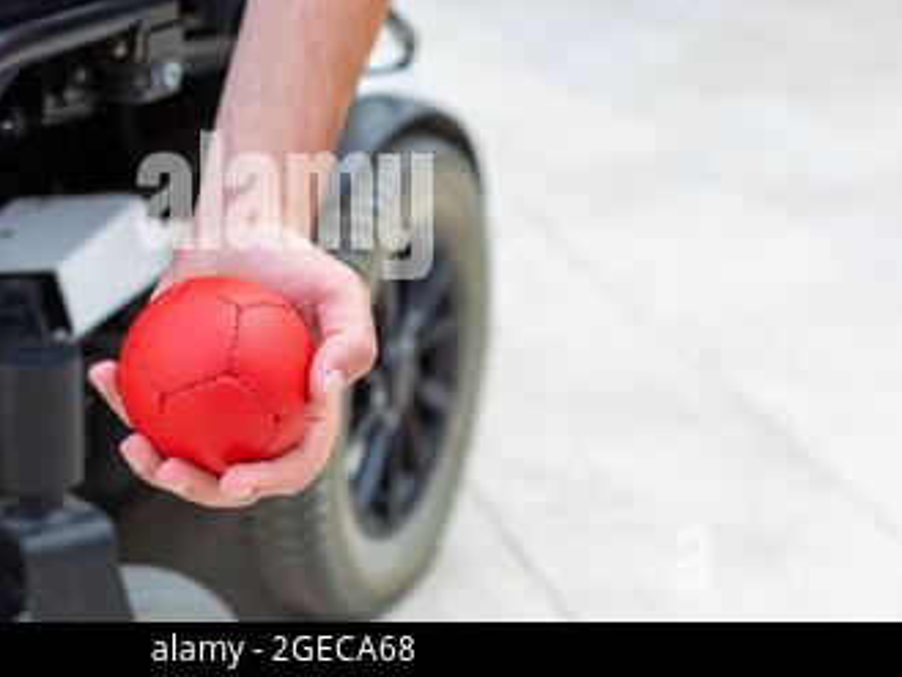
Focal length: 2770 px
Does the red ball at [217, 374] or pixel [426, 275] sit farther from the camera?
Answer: Pixel [426, 275]
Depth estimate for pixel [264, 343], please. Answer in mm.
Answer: Around 1187 millimeters
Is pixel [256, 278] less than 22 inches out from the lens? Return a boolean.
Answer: False
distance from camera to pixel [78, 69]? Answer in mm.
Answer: Around 1546 millimeters
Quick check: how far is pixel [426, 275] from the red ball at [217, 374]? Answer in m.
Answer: Around 0.726 meters
